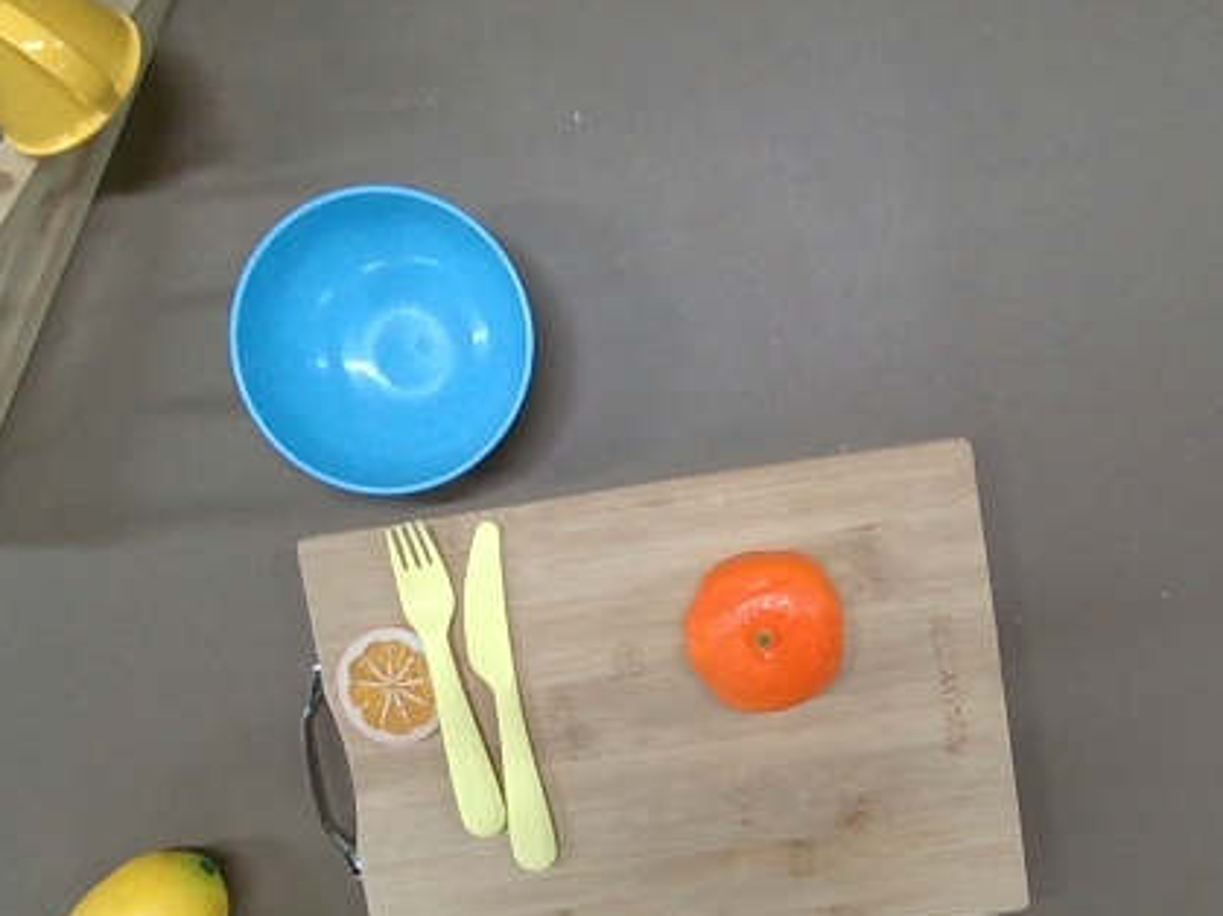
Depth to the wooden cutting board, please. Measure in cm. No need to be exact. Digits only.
56
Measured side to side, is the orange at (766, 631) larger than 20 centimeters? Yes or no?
no
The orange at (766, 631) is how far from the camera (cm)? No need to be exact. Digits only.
49
